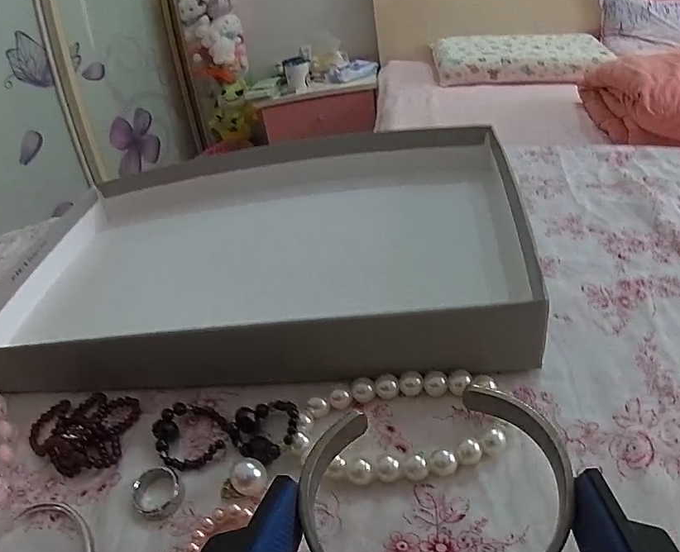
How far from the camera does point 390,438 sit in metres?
0.18

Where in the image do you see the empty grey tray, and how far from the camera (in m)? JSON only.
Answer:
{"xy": [241, 362], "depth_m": 0.201}

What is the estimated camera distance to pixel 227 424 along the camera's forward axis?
194 millimetres

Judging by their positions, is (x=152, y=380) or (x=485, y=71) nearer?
(x=152, y=380)

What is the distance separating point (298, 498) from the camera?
11.5cm

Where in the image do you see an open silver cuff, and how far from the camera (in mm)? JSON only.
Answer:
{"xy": [432, 519], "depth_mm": 145}

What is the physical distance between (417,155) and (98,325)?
235 mm

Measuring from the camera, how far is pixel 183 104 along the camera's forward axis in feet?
7.12

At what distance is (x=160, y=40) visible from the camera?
6.396 ft

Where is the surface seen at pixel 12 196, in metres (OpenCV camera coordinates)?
(-0.894, -0.246, 1.167)

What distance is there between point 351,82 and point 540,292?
6.017ft

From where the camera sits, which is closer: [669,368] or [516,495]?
[516,495]

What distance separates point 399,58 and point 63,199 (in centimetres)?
138.4

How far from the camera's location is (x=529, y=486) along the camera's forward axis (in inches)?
5.77

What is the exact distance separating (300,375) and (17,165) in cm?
137.1

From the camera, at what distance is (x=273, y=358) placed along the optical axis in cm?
19.7

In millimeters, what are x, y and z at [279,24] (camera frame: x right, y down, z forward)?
(-304, -1094, 2025)

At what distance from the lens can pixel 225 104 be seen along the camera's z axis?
202.3 centimetres

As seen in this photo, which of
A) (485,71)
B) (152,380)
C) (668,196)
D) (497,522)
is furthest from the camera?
(485,71)
